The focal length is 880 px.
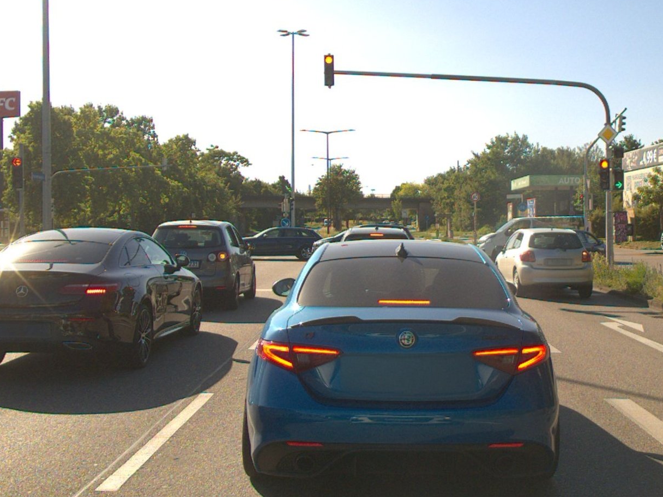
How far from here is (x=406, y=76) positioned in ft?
80.4

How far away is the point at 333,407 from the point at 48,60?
939 inches

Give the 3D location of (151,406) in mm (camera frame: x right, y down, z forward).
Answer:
(-1502, 1263, 7584)

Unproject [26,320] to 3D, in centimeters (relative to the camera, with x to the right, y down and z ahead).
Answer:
(-291, 65, 871)

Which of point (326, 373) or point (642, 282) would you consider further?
point (642, 282)

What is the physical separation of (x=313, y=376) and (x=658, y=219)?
5257cm

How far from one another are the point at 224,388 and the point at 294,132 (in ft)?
177

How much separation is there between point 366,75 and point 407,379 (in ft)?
68.0

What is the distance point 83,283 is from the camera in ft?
28.9

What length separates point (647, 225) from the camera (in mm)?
53405

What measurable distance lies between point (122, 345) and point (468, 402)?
5.30 m

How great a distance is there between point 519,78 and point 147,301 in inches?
664

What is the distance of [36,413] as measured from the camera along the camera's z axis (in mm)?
7391

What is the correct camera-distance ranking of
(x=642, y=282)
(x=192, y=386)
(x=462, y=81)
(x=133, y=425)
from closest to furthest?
(x=133, y=425), (x=192, y=386), (x=642, y=282), (x=462, y=81)

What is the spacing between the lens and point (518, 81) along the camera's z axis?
24339mm

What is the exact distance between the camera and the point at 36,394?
27.4 ft

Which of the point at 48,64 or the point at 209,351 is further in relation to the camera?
the point at 48,64

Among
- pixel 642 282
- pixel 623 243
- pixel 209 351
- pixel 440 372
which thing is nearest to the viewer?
pixel 440 372

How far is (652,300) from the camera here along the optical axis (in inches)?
696

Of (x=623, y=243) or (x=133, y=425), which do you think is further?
(x=623, y=243)

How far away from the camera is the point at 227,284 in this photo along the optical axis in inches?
627

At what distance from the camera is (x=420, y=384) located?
4.56 m

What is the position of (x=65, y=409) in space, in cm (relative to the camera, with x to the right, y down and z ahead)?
(-224, 130, 771)
